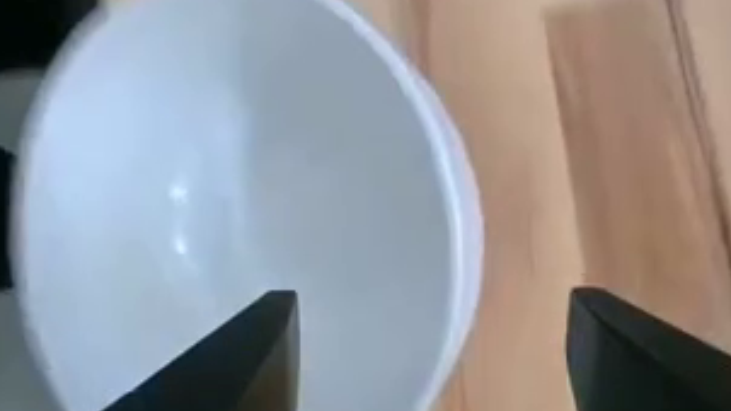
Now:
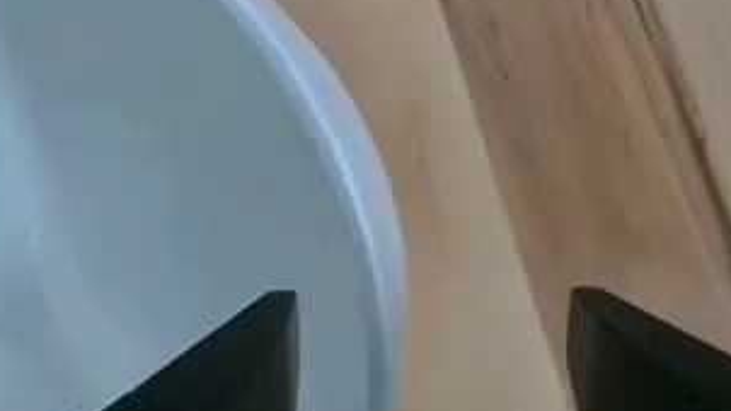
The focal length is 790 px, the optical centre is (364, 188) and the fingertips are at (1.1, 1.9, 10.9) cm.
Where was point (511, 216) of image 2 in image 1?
[583, 255]
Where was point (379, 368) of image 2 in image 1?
[445, 334]
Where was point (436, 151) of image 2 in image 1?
[537, 202]
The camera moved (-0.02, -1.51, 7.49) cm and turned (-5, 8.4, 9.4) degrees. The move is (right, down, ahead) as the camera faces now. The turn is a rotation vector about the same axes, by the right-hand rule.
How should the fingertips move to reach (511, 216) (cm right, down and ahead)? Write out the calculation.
Same point in image 1: (583, 255)
Lens distortion: small
With the camera's turn undone = (583, 255) rotated by (5, -8.4, -9.4) degrees = (465, 159)
Shift in y = 159 - 216 = -57 px
Pixels from centre = 159 - 188 = -29 px
Depth = (focal length * move down - pixels from centre * move ahead) / shift = (790 * (-1.51) - (-29) * 7.49) / (-57) = (-1192.9 - (-217.21)) / (-57) = -975.69 / (-57) = 17.1 cm
Right of the camera = (x - centre x) * depth / focal length = (511 - 364) * 17.1 / 790 = 3.2 cm
Down from the camera = (y - centre y) * depth / focal length = (216 - 188) * 17.1 / 790 = 0.6 cm
From the fingertips = (right, down, depth) - fingertips = (3.2, 0.6, 17.1) - (1.1, 1.9, 10.9) = (2.1, -1.3, 6.2) cm
Between the fingers? no
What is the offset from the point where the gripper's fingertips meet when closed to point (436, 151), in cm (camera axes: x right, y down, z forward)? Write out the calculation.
Same point in image 1: (537, 202)
Lens distortion: small
With the camera's turn undone = (537, 202) rotated by (5, -8.4, -9.4) degrees = (414, 115)
Shift in y = 115 - 151 = -36 px
Pixels from centre = 115 - 188 = -73 px
Depth = (focal length * move down - pixels from centre * move ahead) / shift = (790 * (-1.51) - (-73) * 7.49) / (-36) = (-1192.9 - (-546.77)) / (-36) = -646.13 / (-36) = 17.9 cm
Right of the camera = (x - centre x) * depth / focal length = (436 - 364) * 17.9 / 790 = 1.6 cm
Down from the camera = (y - centre y) * depth / focal length = (151 - 188) * 17.9 / 790 = -0.8 cm
From the fingertips = (right, down, depth) - fingertips = (1.6, -0.8, 17.9) - (1.1, 1.9, 10.9) = (0.5, -2.7, 7.0) cm
Between the fingers? no
